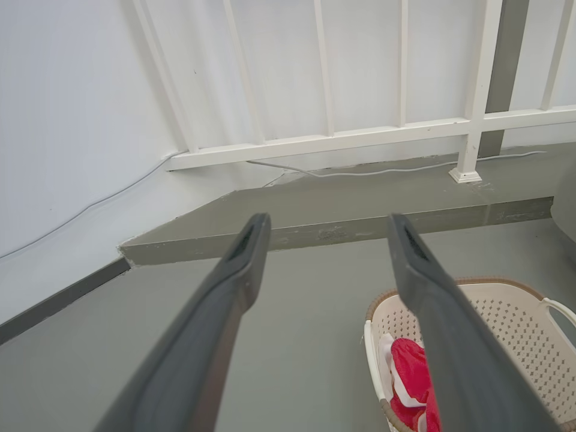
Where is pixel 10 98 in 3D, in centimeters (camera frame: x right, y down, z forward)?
(-55.3, -23.4, 60.0)

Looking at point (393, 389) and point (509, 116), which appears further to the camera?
point (509, 116)

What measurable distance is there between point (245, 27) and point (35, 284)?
87.8 cm

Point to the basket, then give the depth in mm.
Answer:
(534, 342), 416 mm

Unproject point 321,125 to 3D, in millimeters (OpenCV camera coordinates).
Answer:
(115, -315, 995)

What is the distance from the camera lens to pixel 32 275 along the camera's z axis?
74.4 cm

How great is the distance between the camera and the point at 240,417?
501 millimetres

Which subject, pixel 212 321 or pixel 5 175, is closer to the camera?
pixel 212 321

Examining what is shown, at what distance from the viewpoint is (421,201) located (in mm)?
775

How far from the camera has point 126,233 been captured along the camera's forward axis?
2.778 ft

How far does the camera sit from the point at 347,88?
36.68 inches

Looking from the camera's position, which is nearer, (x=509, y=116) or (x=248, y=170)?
(x=509, y=116)

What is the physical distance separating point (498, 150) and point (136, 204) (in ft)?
3.812

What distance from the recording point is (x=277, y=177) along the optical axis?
1.060 meters

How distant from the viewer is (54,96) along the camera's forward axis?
641 millimetres

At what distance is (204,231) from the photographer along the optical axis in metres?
0.841

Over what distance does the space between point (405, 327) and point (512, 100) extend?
2.815 ft

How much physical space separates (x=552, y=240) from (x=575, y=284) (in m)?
0.147
